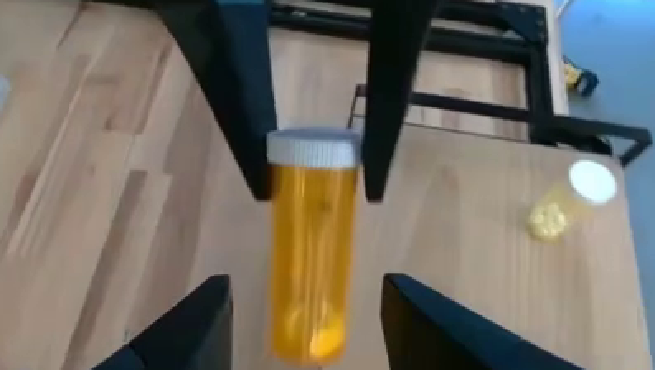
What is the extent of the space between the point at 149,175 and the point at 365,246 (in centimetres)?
27.0

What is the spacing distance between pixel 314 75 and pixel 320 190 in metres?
0.494

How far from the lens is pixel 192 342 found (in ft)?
0.236

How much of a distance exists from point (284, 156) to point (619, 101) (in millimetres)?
1976

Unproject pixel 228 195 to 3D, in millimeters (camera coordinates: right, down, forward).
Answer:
(-100, 11, 525)

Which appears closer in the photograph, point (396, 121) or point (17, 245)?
point (396, 121)

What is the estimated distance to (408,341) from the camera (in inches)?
3.58

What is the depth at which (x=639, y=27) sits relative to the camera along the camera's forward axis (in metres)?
2.039

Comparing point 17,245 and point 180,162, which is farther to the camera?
point 180,162

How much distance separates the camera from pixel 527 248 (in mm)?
375

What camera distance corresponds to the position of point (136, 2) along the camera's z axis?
63.0 cm

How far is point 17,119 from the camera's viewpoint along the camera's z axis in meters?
0.535

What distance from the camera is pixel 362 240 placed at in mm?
357

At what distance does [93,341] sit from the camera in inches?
17.25

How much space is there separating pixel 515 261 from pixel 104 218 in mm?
362

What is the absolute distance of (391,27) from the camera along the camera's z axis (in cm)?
14.3

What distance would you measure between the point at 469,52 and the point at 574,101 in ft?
4.373

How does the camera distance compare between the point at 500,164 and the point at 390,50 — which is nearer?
the point at 390,50

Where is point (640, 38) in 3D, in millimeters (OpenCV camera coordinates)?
(1086, -509, 2011)

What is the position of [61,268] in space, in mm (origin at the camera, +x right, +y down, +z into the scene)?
(-246, 77, 464)

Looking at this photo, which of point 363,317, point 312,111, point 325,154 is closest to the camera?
point 325,154

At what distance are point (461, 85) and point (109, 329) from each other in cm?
45.7

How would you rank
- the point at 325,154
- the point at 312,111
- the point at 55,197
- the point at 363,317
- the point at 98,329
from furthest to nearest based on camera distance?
the point at 312,111
the point at 55,197
the point at 98,329
the point at 363,317
the point at 325,154
